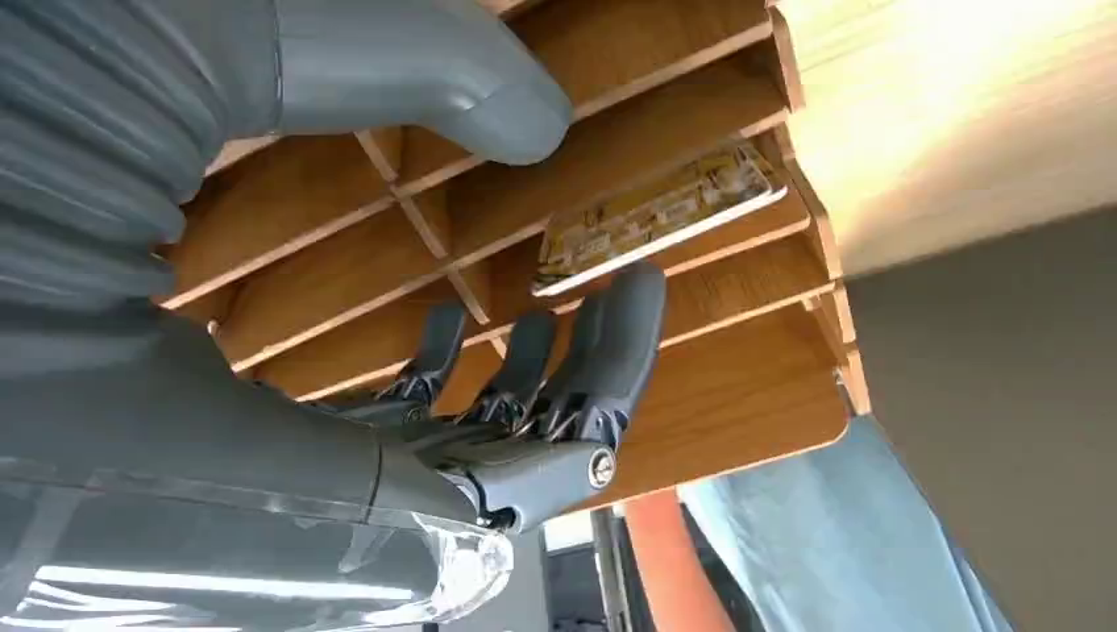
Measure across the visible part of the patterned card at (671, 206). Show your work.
Physical size ≈ 5.4 cm
Edges: (540, 262), (768, 165)
Apparent size = √((768 − 540)² + (262 − 165)²) = 248 px
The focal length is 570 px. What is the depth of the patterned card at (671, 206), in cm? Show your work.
Distance = focal length × physical size / apparent size = 570 × 5.4 / 248 = 12.4 cm
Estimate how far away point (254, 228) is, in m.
0.173
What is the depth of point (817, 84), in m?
0.237
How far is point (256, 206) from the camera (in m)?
0.179
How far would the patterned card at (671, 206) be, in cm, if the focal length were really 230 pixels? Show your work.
Distance = focal length × physical size / apparent size = 230 × 5.4 / 248 = 5.0 cm
